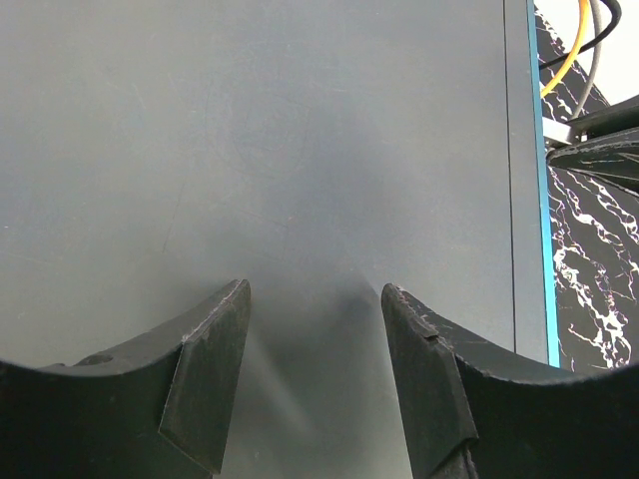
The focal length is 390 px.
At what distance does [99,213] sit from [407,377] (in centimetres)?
12.8

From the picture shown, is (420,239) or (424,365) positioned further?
(420,239)

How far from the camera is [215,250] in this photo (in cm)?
15.4

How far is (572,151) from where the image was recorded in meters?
0.236

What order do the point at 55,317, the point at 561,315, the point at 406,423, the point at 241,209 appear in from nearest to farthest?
the point at 406,423 < the point at 55,317 < the point at 241,209 < the point at 561,315

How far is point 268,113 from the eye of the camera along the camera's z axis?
181 mm

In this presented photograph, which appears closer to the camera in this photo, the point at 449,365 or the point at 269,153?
the point at 449,365

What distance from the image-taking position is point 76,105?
0.163m

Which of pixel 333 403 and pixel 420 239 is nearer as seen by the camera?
pixel 333 403

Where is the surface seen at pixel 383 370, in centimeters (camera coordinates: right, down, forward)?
(2.4, 5.0, 15.1)

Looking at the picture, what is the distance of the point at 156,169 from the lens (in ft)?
0.530

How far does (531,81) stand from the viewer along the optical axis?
220 millimetres

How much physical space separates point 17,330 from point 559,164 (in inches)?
11.54

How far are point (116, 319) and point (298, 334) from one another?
0.066 metres

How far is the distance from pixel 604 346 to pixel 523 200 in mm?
481

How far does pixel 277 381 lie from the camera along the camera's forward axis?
0.141 metres

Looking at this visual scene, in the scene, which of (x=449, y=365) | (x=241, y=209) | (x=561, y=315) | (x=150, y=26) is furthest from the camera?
(x=561, y=315)

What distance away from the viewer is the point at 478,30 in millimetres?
227

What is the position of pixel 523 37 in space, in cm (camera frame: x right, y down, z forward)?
(12.2, -12.4, 23.1)

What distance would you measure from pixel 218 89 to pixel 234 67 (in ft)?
0.051

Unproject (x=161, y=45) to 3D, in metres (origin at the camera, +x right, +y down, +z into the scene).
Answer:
(-0.076, -0.094, 0.183)

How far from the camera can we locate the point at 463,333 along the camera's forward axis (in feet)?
0.302
